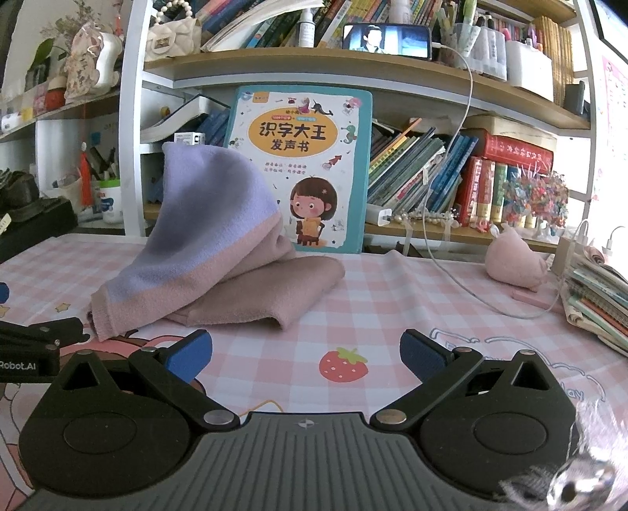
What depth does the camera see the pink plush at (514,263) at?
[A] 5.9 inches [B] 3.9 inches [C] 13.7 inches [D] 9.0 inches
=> C
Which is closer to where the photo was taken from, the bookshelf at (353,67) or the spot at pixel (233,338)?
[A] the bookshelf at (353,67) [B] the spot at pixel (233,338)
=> B
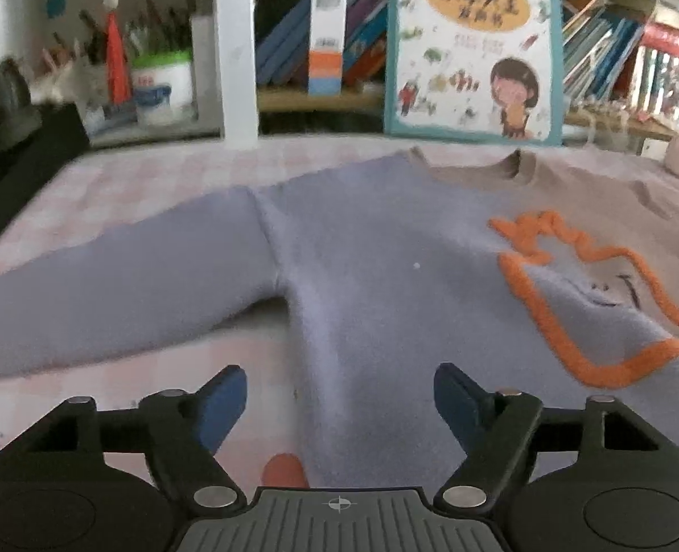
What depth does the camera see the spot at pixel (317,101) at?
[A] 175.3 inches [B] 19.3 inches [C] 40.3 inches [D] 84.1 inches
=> B
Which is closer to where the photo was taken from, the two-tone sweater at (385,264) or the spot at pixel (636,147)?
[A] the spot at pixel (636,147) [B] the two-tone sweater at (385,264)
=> B
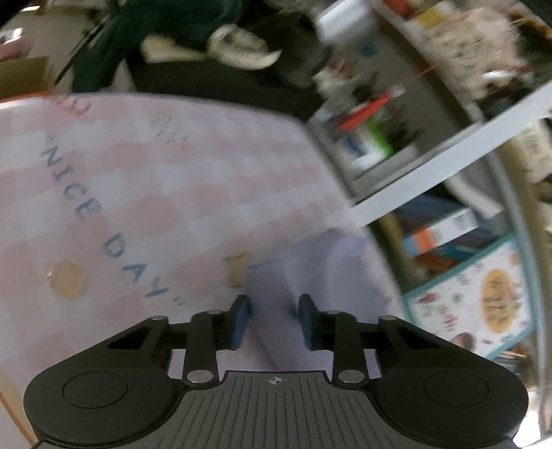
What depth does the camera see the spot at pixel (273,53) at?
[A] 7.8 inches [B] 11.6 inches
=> B
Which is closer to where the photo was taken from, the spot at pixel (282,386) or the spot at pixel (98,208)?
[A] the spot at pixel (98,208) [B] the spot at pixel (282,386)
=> B
